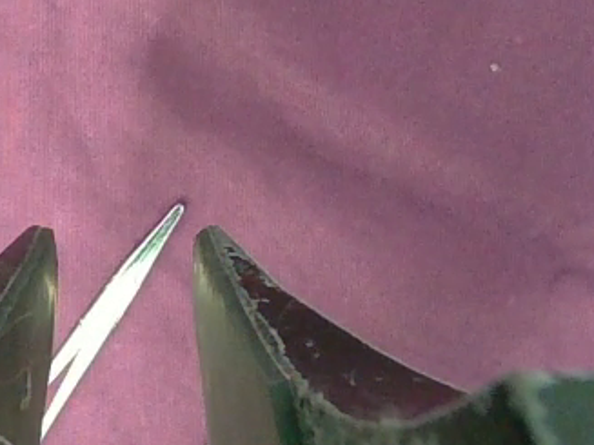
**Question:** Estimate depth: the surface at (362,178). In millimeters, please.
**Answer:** From the viewpoint of this photo, the surface at (362,178) is 207 mm away.

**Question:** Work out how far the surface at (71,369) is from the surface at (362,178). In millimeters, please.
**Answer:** The surface at (71,369) and the surface at (362,178) sit about 95 mm from each other.

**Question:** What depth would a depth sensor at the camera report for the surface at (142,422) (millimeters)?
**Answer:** The range from the camera to the surface at (142,422) is 223 mm.

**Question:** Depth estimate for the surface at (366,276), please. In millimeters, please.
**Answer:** The distance between the lens and the surface at (366,276) is 214 mm.

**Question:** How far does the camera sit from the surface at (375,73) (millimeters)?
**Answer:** Looking through the camera, the surface at (375,73) is about 200 mm away.

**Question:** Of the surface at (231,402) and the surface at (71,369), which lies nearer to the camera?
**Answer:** The nearer to the camera, of the surface at (231,402) and the surface at (71,369), is the surface at (231,402).

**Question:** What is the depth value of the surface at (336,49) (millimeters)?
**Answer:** The camera sees the surface at (336,49) at a depth of 198 mm.

